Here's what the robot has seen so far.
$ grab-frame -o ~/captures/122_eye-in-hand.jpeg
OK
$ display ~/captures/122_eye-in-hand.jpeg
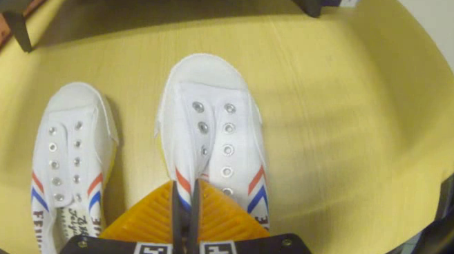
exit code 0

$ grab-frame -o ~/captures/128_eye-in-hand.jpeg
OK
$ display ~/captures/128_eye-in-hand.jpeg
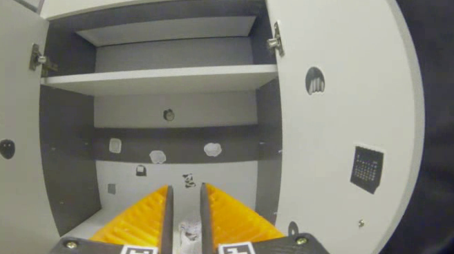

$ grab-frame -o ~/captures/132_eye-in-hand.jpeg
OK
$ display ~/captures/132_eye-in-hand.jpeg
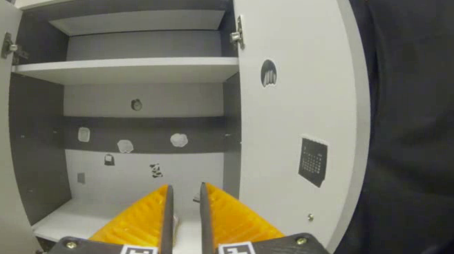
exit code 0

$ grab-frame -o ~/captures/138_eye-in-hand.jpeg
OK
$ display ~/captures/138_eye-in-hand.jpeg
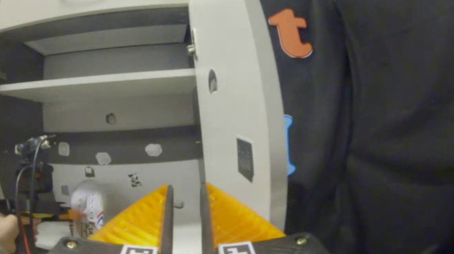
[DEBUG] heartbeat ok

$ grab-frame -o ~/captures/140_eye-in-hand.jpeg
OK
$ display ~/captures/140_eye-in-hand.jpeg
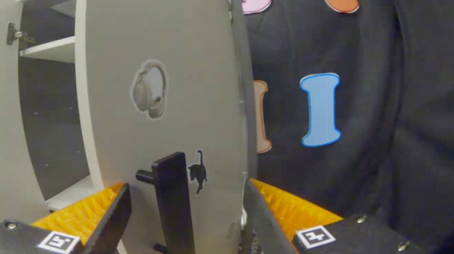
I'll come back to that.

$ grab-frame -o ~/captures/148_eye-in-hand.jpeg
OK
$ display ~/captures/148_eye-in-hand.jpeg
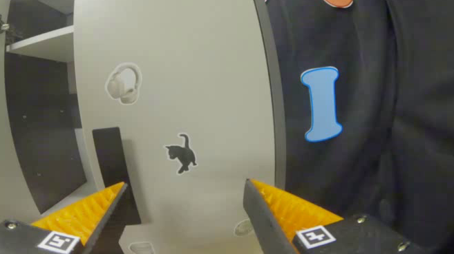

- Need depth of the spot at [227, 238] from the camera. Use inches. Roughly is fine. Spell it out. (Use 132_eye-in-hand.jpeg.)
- four inches
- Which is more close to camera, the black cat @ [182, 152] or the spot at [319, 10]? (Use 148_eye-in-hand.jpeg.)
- the black cat @ [182, 152]
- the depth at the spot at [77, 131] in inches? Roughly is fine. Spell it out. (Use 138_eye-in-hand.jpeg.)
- twenty-three inches
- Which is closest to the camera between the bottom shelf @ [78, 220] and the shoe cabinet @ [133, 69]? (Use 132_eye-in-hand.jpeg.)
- the shoe cabinet
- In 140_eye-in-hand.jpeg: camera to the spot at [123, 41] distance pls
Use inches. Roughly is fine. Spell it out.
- six inches
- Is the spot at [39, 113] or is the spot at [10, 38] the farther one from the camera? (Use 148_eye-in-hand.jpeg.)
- the spot at [39, 113]
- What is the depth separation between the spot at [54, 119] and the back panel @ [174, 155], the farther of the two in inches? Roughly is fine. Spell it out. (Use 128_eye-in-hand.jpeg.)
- ten inches
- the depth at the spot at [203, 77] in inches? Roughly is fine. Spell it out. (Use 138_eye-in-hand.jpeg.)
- thirteen inches
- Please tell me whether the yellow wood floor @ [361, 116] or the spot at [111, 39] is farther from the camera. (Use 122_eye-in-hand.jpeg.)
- the spot at [111, 39]
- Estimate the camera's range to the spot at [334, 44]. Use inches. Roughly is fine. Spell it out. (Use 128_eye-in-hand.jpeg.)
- eight inches
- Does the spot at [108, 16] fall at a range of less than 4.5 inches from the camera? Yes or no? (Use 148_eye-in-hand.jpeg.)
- no
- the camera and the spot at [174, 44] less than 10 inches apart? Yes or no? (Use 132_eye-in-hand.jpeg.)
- no
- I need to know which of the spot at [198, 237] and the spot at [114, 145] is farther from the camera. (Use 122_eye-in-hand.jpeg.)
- the spot at [114, 145]
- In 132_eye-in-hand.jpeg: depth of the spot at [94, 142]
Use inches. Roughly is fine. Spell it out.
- twenty-three inches
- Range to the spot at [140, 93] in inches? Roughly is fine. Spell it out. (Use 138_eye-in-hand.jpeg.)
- twenty-one inches
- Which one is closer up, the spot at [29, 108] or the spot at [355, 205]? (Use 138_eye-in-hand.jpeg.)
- the spot at [29, 108]
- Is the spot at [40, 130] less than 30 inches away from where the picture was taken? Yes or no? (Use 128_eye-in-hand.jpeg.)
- yes
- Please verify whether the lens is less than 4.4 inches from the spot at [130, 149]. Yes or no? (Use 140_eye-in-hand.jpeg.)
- no
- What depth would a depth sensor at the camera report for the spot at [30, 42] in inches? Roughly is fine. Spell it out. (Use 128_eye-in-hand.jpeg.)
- ten inches
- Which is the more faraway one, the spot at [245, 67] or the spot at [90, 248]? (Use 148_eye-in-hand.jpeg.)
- the spot at [245, 67]
